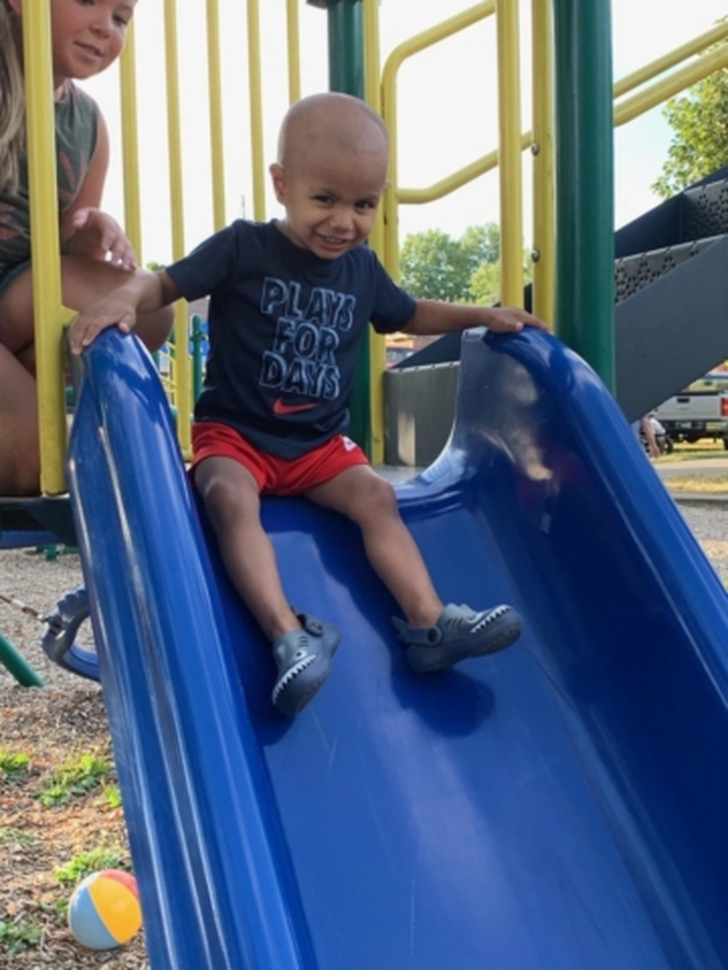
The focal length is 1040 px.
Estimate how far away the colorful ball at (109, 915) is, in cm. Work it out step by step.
Endpoints: (104, 869), (104, 950)
True span ≈ 17.1 cm
Span in pixels = 950 - 869 = 81 px
Depth = focal length * true span / span in pixels = 1040 * 17.1 / 81 = 219.6 cm
